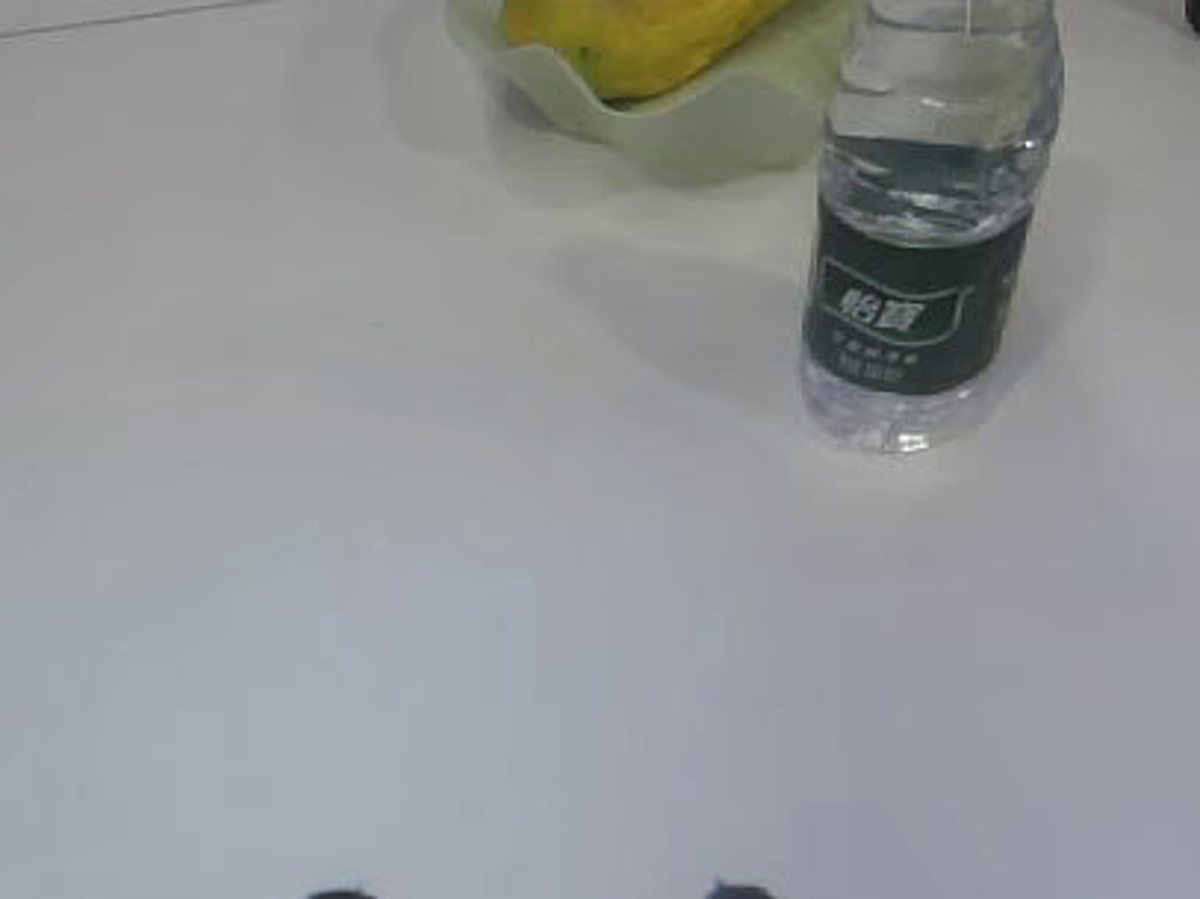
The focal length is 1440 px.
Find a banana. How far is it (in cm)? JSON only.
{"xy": [641, 42], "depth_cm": 55.2}
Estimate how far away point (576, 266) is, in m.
0.52
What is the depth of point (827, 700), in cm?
39.8
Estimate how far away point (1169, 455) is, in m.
0.44
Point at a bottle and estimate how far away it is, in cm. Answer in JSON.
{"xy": [942, 122], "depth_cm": 36.8}
